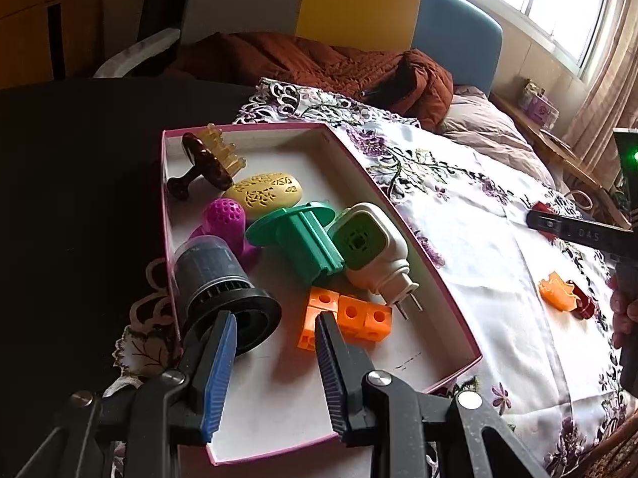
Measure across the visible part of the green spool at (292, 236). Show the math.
Real span ≈ 5.0 cm
Endpoints: (287, 207), (299, 276)
Span in pixels = √((299 − 287)² + (276 − 207)²) = 70 px
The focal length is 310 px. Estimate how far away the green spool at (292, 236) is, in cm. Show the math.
Distance = focal length × real span ÷ span in pixels = 310 × 5.0 ÷ 70 = 22.1 cm
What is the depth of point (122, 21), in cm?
100.3
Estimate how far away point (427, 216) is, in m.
0.313
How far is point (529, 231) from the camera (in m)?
0.366
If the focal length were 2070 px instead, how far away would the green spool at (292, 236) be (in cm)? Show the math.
Distance = focal length × real span ÷ span in pixels = 2070 × 5.0 ÷ 70 = 147.9 cm
